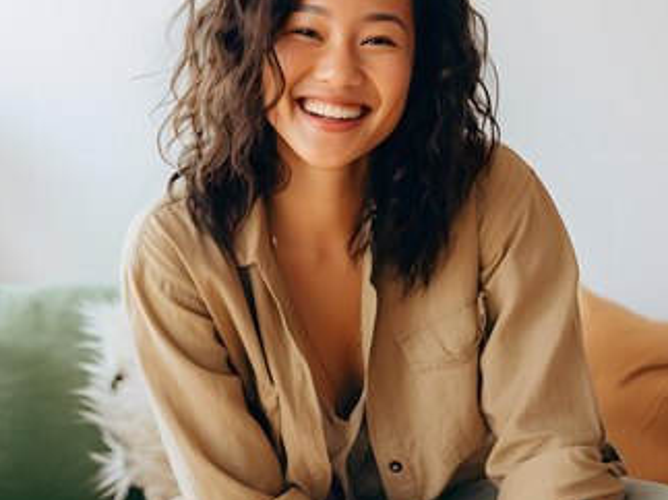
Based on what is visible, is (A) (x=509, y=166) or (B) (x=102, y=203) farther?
(B) (x=102, y=203)

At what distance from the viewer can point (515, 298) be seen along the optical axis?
1248 mm

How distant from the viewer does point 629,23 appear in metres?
1.97

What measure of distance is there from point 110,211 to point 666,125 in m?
0.95

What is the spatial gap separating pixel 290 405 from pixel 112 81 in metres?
1.01

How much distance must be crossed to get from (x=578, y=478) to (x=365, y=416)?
247 mm

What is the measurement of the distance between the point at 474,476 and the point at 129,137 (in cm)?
100

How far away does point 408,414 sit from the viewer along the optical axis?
1293 mm

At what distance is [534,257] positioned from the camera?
4.15 ft

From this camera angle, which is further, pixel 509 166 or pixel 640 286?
pixel 640 286

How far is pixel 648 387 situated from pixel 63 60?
111 centimetres

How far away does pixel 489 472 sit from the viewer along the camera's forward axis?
4.06ft

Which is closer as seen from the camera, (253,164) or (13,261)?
(253,164)

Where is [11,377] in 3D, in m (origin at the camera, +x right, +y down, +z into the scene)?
(-0.45, 0.18, 1.69)

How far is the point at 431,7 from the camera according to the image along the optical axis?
132 centimetres

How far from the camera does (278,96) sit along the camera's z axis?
1.26 m

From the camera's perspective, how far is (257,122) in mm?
1264

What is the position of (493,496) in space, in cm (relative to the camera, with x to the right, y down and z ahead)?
(17, 26, 129)

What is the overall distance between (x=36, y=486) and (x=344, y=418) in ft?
1.79

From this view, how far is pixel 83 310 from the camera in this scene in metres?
1.77

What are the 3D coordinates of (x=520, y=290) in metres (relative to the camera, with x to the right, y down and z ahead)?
(0.19, 0.04, 1.25)
